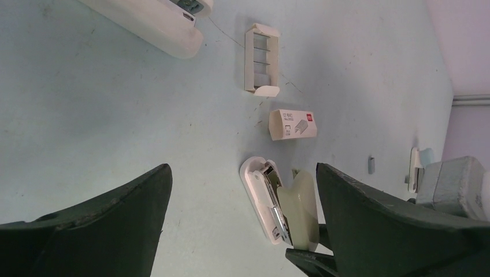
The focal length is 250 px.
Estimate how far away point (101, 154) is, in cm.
16.1
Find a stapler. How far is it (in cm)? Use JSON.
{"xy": [159, 20], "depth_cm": 14.9}
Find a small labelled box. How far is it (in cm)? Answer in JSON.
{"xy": [291, 123], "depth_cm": 25.0}
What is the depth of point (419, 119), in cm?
58.7
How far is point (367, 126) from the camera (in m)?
0.409
